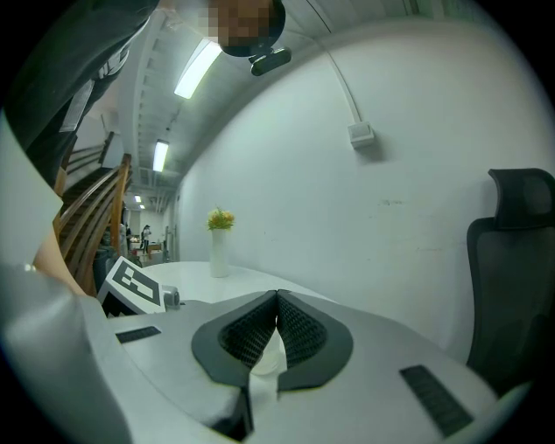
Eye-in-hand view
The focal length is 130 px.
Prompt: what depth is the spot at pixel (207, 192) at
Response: 51.7 inches.

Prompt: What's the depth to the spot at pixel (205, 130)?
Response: 65.3 inches.

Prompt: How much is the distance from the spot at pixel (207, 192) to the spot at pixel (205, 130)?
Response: 48.1 inches.

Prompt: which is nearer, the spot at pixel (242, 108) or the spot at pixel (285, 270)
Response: The spot at pixel (285, 270).

